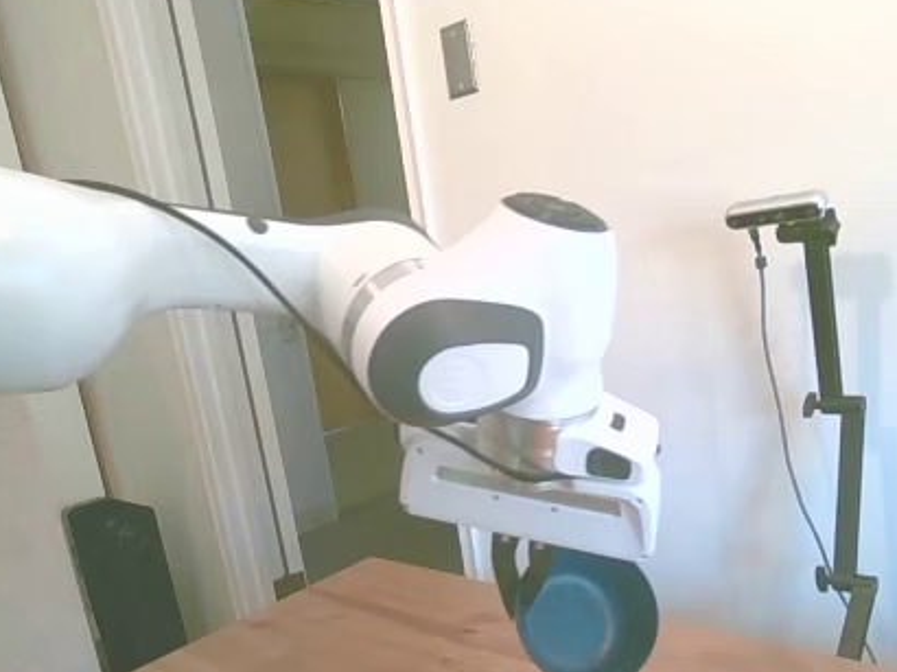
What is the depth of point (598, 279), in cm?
52.8
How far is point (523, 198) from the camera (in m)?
0.530
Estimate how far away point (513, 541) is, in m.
0.675
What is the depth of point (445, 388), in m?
0.507
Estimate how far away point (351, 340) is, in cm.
52.1
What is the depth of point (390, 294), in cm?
50.1
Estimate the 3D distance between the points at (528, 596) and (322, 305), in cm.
28.7
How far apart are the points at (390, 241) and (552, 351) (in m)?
0.125
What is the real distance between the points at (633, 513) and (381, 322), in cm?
23.7
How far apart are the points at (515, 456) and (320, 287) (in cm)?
17.1
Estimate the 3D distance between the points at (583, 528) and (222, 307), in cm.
29.6
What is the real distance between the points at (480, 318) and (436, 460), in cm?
17.2
